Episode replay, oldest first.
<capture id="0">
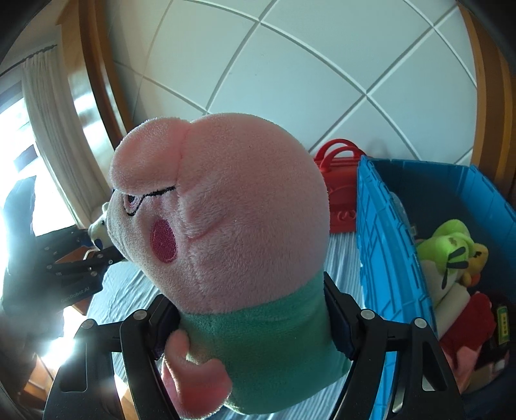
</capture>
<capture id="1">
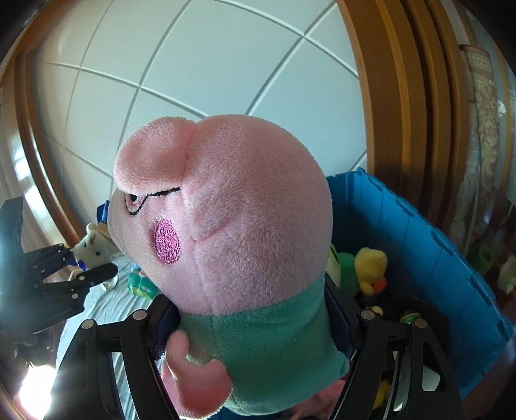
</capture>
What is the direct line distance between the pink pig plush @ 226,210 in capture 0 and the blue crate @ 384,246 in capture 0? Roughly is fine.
My estimate is 11 in.
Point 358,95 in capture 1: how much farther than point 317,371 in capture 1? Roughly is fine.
Point 358,95 in capture 1 sits 17 in further back.
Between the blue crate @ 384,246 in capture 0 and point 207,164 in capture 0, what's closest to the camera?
Point 207,164 in capture 0 is closest.
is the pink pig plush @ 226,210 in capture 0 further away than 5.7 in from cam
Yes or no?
no
